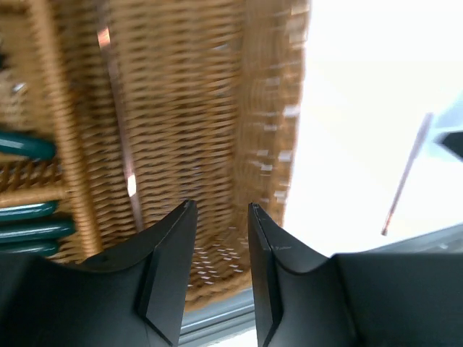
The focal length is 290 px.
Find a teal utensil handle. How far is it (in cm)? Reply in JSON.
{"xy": [13, 144], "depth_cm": 15.2}
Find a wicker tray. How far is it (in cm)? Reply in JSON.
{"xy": [211, 69], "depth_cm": 19.5}
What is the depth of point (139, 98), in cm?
18.5
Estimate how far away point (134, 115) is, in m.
0.188
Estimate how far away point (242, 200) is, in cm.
22.9
